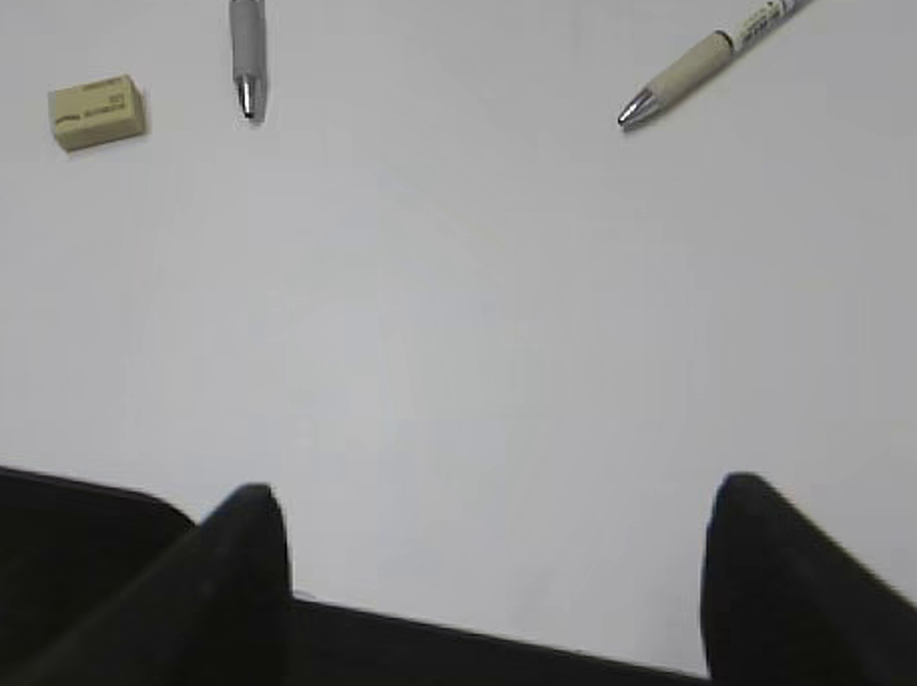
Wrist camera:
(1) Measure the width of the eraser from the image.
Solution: ~2.3 centimeters
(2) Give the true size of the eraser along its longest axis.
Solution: ~3.4 centimeters
